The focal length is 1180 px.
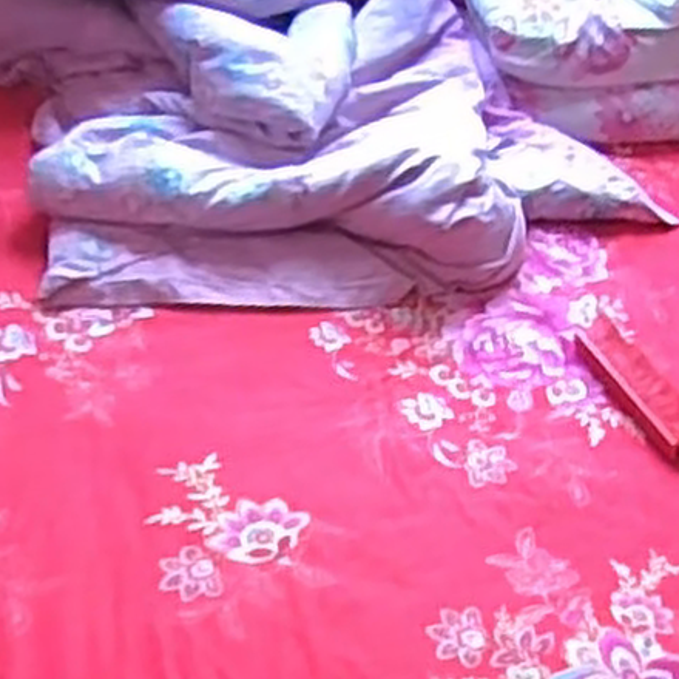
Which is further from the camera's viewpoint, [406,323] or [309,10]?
[309,10]

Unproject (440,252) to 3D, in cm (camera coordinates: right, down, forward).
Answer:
(11.9, -10.1, 138.8)

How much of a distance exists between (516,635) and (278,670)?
0.737 ft

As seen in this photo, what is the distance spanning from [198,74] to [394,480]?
0.595m

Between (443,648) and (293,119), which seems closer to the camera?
(443,648)

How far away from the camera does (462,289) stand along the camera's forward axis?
1393mm

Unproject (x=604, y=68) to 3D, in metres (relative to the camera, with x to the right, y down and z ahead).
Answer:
(0.360, -0.367, 1.601)

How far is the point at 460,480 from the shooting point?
1.216m

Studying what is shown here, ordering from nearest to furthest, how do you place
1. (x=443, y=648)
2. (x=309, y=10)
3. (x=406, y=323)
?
(x=443, y=648), (x=406, y=323), (x=309, y=10)

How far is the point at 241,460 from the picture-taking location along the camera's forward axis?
1.230 metres

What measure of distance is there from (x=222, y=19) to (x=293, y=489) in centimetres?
63.4

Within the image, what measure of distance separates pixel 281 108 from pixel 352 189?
5.86 inches

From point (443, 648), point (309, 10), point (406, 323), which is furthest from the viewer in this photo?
point (309, 10)

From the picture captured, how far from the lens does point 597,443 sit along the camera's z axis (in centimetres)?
125.8

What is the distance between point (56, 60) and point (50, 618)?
83.0 centimetres

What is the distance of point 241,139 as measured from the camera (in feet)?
4.884

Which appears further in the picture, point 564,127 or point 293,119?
point 564,127

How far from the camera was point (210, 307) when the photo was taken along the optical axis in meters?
1.402

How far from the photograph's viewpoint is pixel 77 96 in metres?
1.657

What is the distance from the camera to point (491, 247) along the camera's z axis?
140.4 centimetres

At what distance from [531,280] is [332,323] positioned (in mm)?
257

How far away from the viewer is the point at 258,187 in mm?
1401

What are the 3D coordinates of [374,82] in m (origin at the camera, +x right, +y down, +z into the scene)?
(0.048, -0.331, 1.568)
